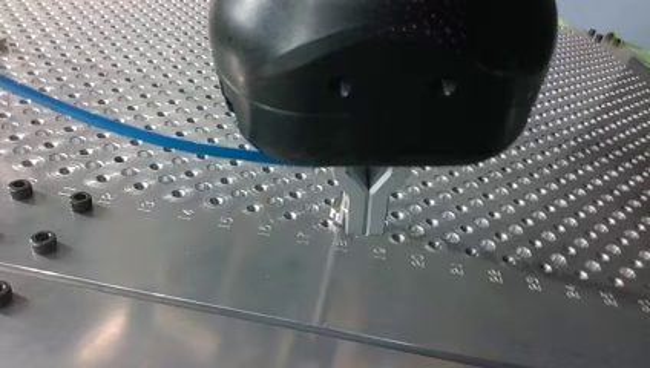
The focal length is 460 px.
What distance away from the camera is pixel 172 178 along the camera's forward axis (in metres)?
0.261

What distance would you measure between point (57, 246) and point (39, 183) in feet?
0.167

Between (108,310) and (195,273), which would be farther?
(195,273)

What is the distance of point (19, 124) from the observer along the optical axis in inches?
10.87

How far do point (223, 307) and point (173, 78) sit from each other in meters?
0.230

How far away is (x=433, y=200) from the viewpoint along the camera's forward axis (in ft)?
0.946

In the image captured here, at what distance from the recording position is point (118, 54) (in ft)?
1.248

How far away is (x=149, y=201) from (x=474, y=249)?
6.87 inches

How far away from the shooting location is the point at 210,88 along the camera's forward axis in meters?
0.361

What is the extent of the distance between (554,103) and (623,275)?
25.3 cm

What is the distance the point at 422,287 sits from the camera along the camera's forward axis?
224mm

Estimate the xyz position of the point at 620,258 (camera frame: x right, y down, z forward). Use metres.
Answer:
(0.169, 0.037, 0.272)

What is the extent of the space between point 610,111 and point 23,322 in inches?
20.54

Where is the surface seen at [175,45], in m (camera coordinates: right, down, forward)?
(-0.137, -0.133, 0.417)

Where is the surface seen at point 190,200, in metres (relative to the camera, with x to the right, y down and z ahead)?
(-0.073, 0.003, 0.248)

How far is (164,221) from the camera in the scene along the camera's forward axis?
23.0cm

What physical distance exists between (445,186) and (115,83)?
24.5 cm

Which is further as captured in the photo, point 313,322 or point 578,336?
point 578,336

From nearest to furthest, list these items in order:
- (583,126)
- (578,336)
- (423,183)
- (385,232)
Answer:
1. (578,336)
2. (385,232)
3. (423,183)
4. (583,126)

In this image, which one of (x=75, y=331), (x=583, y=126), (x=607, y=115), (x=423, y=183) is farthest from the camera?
(x=607, y=115)

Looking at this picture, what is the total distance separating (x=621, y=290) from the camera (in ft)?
0.815

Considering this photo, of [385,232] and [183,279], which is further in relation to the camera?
[385,232]

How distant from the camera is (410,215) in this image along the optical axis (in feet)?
0.886
